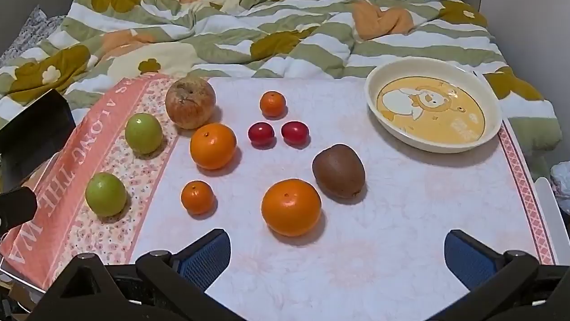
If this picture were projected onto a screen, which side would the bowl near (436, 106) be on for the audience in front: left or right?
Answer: right
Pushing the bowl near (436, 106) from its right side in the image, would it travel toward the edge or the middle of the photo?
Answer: the middle
